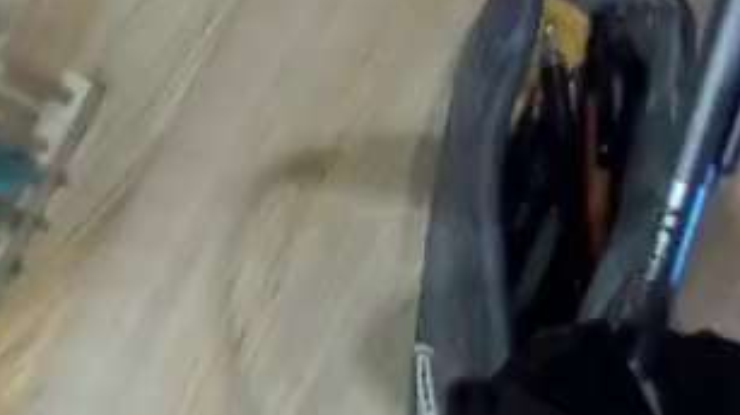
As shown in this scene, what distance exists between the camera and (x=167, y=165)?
0.437 m

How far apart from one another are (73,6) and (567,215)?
262mm

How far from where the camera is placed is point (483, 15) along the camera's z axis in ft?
1.184

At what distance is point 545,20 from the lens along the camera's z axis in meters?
0.381

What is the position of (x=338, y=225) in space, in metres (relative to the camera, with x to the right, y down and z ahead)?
(-0.015, 0.009, 0.423)

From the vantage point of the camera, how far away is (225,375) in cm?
42.4

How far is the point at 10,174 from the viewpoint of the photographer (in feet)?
1.272

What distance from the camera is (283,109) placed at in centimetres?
43.2

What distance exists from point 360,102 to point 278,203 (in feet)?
0.205

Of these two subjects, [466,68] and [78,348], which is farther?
[78,348]

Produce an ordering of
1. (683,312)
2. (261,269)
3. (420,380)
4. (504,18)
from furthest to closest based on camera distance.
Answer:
(261,269), (683,312), (420,380), (504,18)

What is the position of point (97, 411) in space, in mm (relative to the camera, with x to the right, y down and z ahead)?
(-132, 100, 431)

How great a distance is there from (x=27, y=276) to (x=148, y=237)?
0.207ft

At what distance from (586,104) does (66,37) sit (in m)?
0.255

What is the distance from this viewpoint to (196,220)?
433 millimetres

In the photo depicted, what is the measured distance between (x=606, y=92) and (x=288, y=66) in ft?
0.505

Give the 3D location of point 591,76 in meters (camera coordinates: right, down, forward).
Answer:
(0.094, -0.055, 0.371)

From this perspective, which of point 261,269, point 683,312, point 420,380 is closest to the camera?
point 420,380

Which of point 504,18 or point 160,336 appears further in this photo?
point 160,336

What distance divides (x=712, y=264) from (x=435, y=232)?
0.135 metres

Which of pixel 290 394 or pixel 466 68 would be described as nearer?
pixel 466 68

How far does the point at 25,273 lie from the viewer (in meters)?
0.441

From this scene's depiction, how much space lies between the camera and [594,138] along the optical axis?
0.368m
